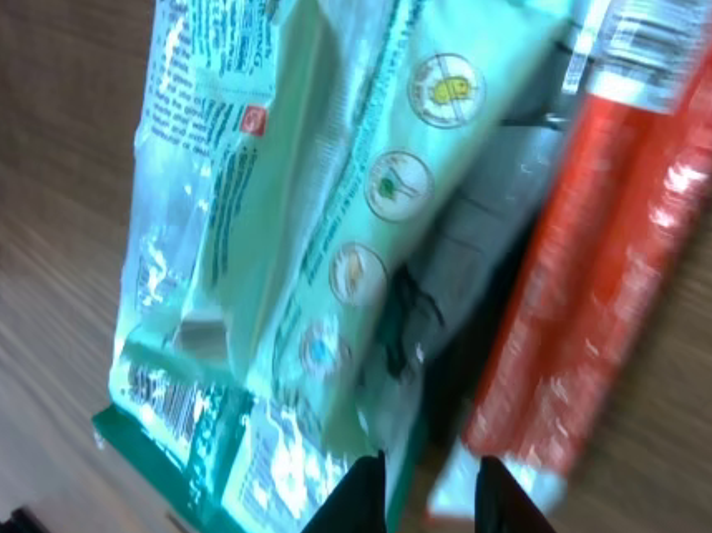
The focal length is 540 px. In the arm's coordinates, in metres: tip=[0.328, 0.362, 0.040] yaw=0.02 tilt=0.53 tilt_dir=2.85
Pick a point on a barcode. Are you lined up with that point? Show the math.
Barcode: at (661, 17)
Going straight down, the gripper lands at: (498, 405)
Error right in the image ~ 0.027 m
Error up in the image ~ 0.077 m
Image right, in the arm's axes = (cos(yaw), sin(yaw)) = (cos(0.02), sin(0.02)) = (1.000, 0.020)
Image up, in the arm's axes = (-sin(yaw), cos(yaw)) = (-0.020, 1.000)
Move = error right * image right + error up * image up = 0.027 * (1.000, 0.020) + 0.077 * (-0.020, 1.000) = (0.025, 0.078) m
Target = tip + move = (0.328, 0.362) + (0.025, 0.078) = (0.353, 0.440) m
Length of the move = sqrt(0.025**2 + 0.078**2) = 0.082 m
Lined up (within 0.02 m)? 0.082 >= 0.02, so no
